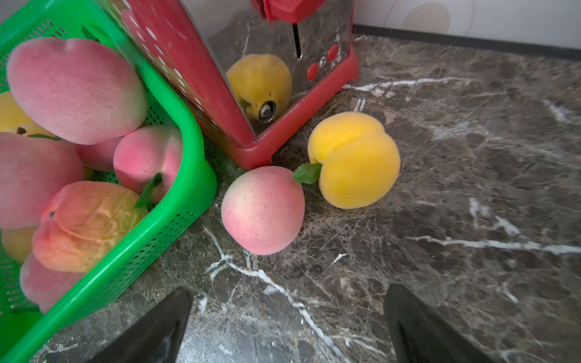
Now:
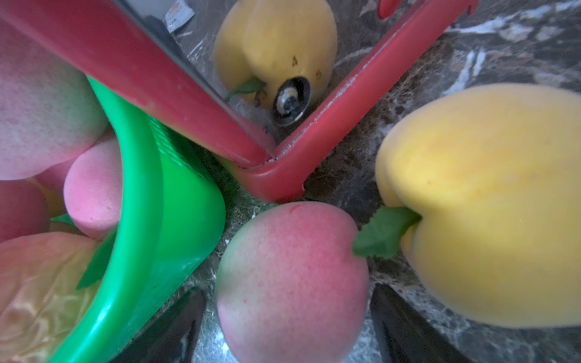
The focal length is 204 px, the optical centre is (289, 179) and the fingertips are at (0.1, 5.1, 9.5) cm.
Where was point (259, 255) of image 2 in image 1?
[250, 181]
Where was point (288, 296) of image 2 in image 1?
[265, 194]
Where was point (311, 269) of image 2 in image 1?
[275, 185]
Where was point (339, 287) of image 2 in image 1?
[288, 193]
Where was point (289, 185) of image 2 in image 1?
[263, 156]
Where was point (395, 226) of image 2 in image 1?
[312, 169]
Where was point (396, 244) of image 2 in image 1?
[313, 178]
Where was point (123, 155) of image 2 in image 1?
[180, 125]
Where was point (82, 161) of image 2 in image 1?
[132, 136]
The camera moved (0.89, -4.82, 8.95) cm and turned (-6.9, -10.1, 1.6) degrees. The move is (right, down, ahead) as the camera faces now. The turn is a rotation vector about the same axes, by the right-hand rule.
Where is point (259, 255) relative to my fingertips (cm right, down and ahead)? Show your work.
In image 1: (250, 181)
Lens distortion: small
Corrected for the turn = (250, 181) rotated by (6.9, 10.1, -1.6) degrees = (286, 157)
Parallax in y = 157 - 255 = -98 px
Pixels from centre = 157 - 179 = -22 px
Depth = (focal length * move down - pixels from centre * move ahead) / parallax = (204 * (-4.82) - (-22) * 8.95) / (-98) = (-983.28 - (-196.9)) / (-98) = -786.38 / (-98) = 8.0 cm
Right of the camera: about -1.2 cm
Down from the camera: about 2.8 cm
From the fingertips = (right, down, depth) - fingertips = (-1.2, 2.8, 8.0) - (0.1, 5.1, 9.5) = (-1.3, -2.3, -1.5) cm
Would the fingertips close on that exact spot? no
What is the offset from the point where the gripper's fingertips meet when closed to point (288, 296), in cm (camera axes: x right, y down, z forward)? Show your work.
In image 1: (265, 194)
Lens distortion: small
Corrected for the turn = (265, 194) rotated by (6.9, 10.1, -1.6) degrees = (301, 169)
Parallax in y = 169 - 296 = -127 px
Pixels from centre = 169 - 179 = -10 px
Depth = (focal length * move down - pixels from centre * move ahead) / parallax = (204 * (-4.82) - (-10) * 8.95) / (-127) = (-983.28 - (-89.5)) / (-127) = -893.78 / (-127) = 7.0 cm
Right of the camera: about 0.0 cm
Down from the camera: about 3.8 cm
From the fingertips = (right, down, depth) - fingertips = (0.0, 3.8, 7.0) - (0.1, 5.1, 9.5) = (-0.1, -1.3, -2.5) cm
Would the fingertips close on that exact spot? no
